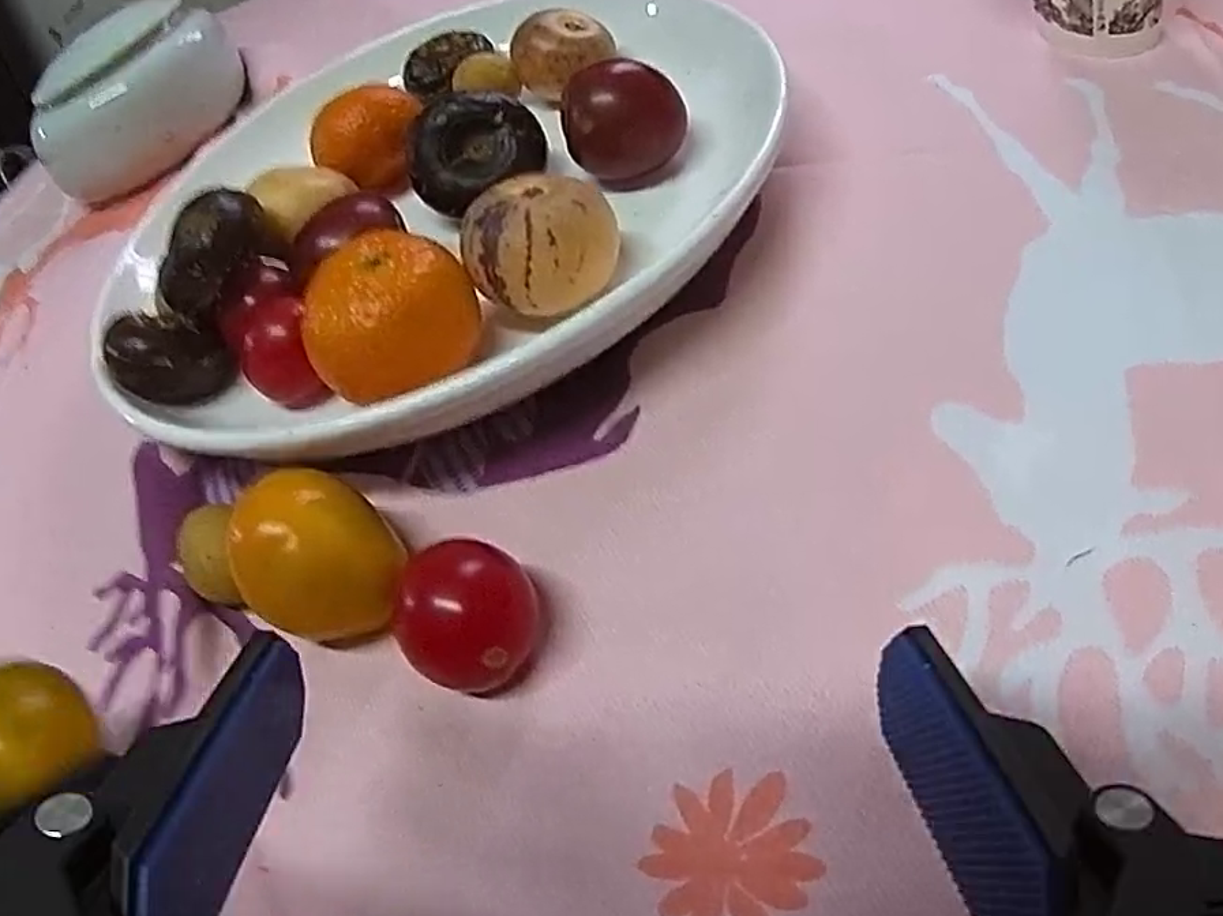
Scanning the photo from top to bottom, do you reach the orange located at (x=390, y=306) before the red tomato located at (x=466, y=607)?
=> Yes
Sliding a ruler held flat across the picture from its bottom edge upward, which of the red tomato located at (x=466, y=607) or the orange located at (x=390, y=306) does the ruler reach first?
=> The red tomato
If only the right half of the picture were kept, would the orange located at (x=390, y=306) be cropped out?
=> Yes
